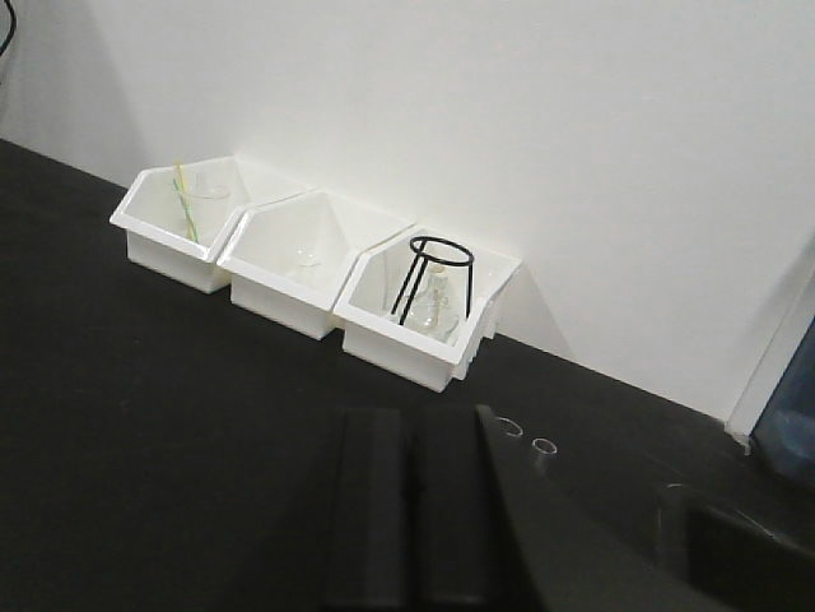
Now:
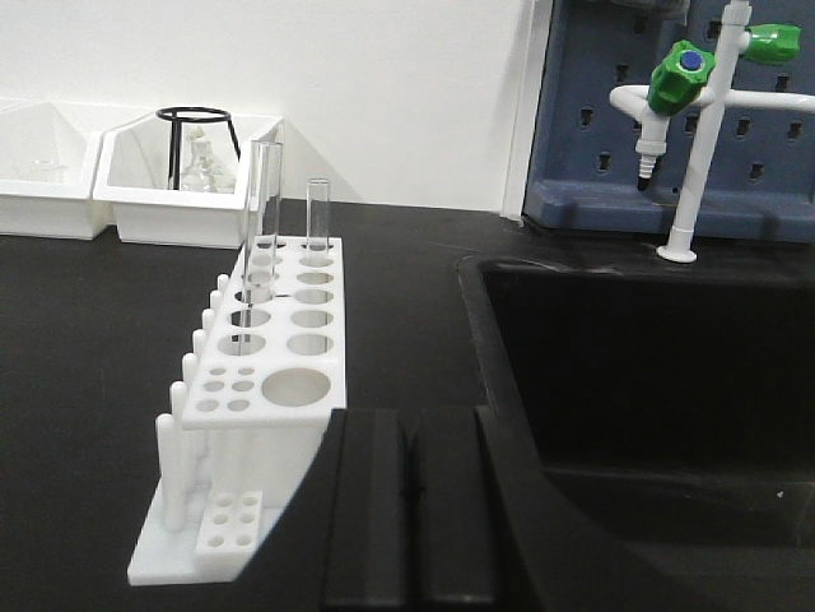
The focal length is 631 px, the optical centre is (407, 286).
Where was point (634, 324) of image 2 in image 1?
out of view
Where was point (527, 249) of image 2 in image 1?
[748, 494]
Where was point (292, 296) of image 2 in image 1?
hidden
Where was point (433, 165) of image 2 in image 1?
[663, 350]
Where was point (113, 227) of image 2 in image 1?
[340, 332]
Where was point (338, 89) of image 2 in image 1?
[585, 251]
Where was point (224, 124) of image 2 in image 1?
[465, 269]
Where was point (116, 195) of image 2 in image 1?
[352, 316]
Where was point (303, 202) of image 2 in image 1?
[515, 343]
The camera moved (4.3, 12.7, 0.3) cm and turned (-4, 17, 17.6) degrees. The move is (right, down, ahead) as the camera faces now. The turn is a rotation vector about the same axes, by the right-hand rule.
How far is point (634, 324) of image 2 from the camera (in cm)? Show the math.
In image 1: out of view, so can't triangulate
Estimated depth ≈ 73.0 cm
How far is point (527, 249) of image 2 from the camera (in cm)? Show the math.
In image 1: (748, 494)
Lens distortion: small
Corrected for the turn = (748, 494) rotated by (4, -17, -17.6) degrees = (567, 355)
Parallax in y = 355 - 249 = 106 px
Pixels from centre = 355 - 286 = 69 px
Depth = (focal length × move down - pixels from centre × move ahead) / parallax = (631 × 12.7 - 69 × 0.3) / 106 = (8013.7 - 20.7) / 106 = 7993 / 106 = 75.4 cm
